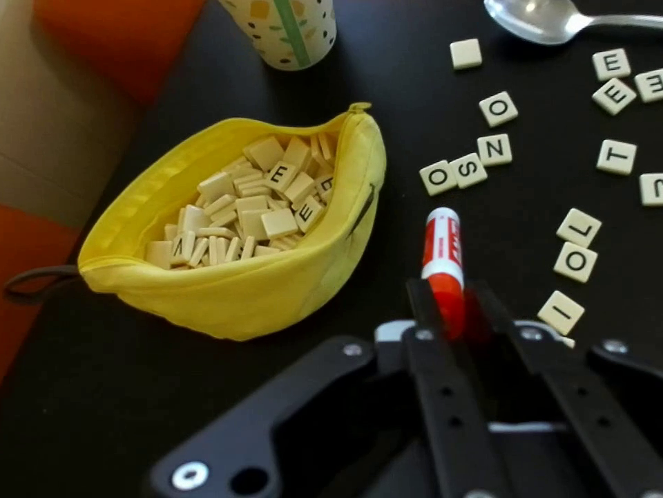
Please report the distance between the lens and the yellow pouch at [274, 290]. -> Roughly 28.2 centimetres
I want to know how far pixel [32, 151] is from the camera. -> Roughly 61.7 centimetres
please estimate depth for pixel [444, 70] -> Roughly 34.5 centimetres
For this photo, is pixel [510, 127] or pixel [1, 84] closer to the camera? -> Pixel [510, 127]
Based on this photo, what's the distance between pixel [510, 127] and the yellow pouch at [274, 290]? -> Roughly 18.3 centimetres
Depth estimate for pixel [12, 474], please. -> Roughly 33.8 centimetres
